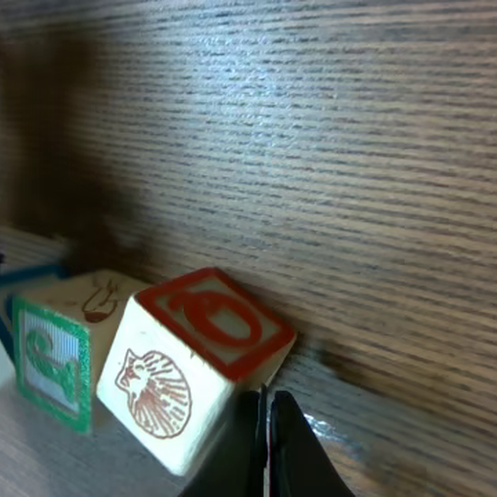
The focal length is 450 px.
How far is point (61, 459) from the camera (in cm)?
17.1
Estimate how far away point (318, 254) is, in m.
0.102
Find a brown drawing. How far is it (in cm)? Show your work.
Position in the image: (151, 380)
Opposite edges: (138, 357), (177, 435)
Size in the image = √((177 - 138)² + (435 - 357)²) = 87 px
True size ≈ 1.8 cm
Depth = focal length × true size / size in the image = 450 × 1.8 / 87 = 9.3 cm
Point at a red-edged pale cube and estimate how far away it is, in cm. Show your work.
Position in the image: (203, 344)
Opposite edges: (125, 426), (242, 289)
Size in the image = √((242 - 125)² + (426 - 289)²) = 180 px
True size ≈ 4.0 cm
Depth = focal length × true size / size in the image = 450 × 4.0 / 180 = 10.0 cm
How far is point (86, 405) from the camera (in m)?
0.105
